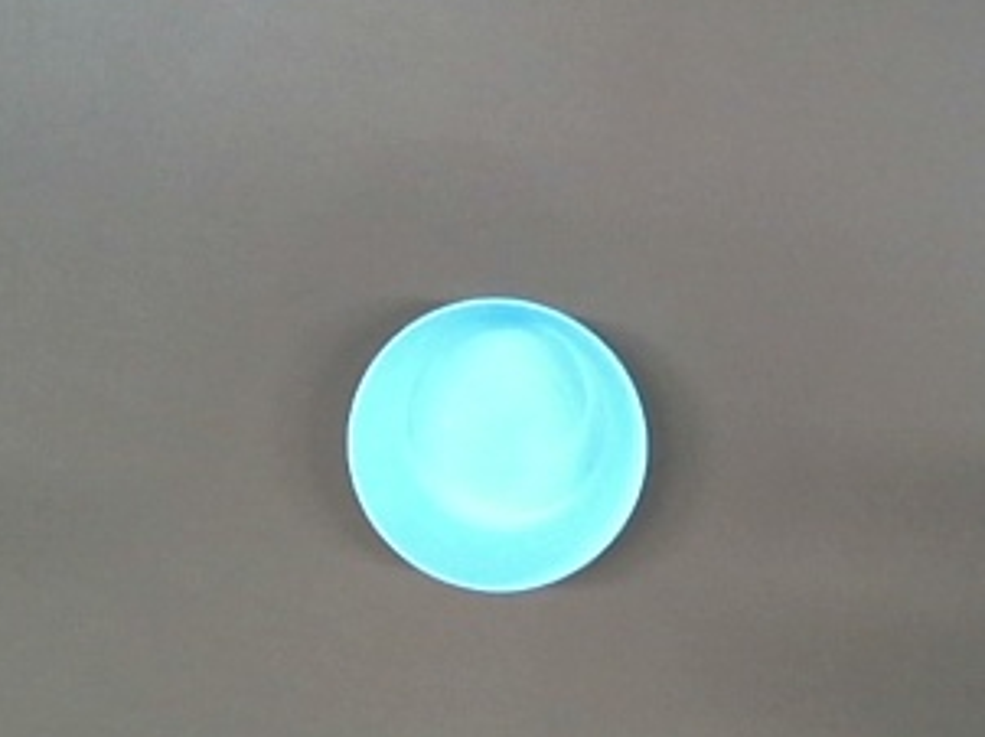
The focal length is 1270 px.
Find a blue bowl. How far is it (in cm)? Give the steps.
Pixel: (494, 428)
Edges: (393, 339), (603, 549)
Apparent span = sqrt((603 - 393)^2 + (549 - 339)^2) = 297 px
Actual span: about 12.3 cm
Depth = focal length * actual span / apparent span = 1270 * 12.3 / 297 = 52.6 cm
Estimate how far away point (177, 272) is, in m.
0.55
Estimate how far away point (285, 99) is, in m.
0.54
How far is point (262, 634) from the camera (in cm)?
56.5
